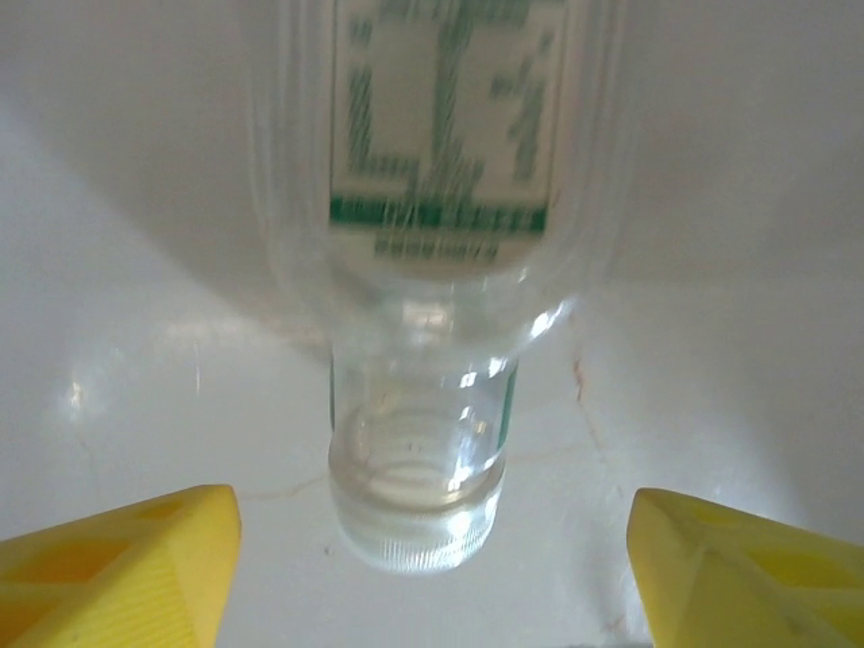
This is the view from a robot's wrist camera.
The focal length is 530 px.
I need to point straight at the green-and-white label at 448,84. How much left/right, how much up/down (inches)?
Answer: 0.0 in right, 2.7 in up.
